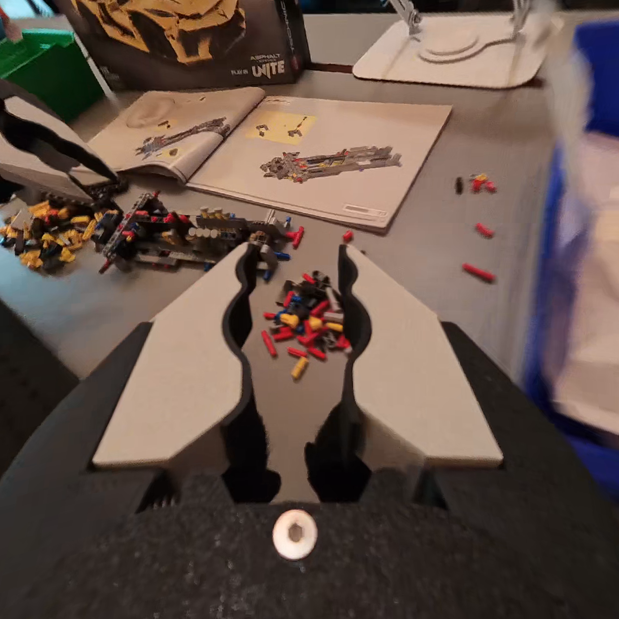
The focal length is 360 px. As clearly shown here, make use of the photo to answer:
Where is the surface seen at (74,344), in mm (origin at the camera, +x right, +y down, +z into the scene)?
(-221, 32, 337)

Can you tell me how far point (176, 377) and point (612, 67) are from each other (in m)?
0.366

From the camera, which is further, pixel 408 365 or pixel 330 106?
pixel 330 106

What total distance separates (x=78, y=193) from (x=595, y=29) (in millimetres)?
409

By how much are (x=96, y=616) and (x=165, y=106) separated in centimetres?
65.9

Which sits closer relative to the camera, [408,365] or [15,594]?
[15,594]

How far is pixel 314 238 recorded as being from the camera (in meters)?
0.339

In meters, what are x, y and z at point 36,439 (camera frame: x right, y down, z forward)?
(-0.050, 0.023, 0.066)

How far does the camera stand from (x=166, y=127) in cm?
51.2

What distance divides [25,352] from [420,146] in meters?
0.427

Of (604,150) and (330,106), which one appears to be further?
(330,106)

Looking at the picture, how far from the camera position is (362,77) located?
46.8 centimetres

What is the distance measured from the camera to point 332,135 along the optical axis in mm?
413

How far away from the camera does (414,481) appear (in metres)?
0.067

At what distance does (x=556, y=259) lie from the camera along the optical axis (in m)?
0.182

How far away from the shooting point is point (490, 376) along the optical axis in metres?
0.080

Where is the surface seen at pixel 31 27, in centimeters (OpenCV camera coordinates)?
(-87.3, -88.5, 105.4)

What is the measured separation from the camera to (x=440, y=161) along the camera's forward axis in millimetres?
355

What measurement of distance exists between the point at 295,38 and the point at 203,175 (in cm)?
24.4

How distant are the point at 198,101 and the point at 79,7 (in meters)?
0.233

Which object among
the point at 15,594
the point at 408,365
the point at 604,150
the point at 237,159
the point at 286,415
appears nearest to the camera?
the point at 15,594

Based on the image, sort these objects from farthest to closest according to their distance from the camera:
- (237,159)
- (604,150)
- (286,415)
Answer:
(237,159) → (604,150) → (286,415)

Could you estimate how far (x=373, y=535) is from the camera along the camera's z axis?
2.04 inches
